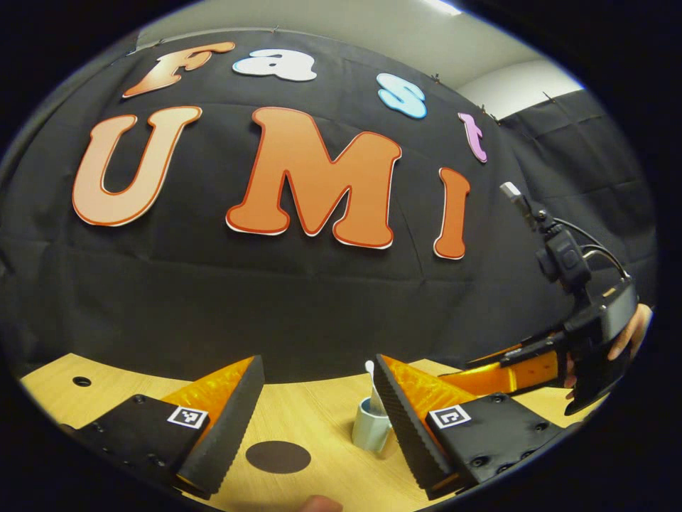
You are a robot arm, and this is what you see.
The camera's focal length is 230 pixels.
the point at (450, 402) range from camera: 7cm
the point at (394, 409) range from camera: 9cm
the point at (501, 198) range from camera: 80cm
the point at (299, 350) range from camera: 48cm
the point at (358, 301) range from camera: 52cm
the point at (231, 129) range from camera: 35cm
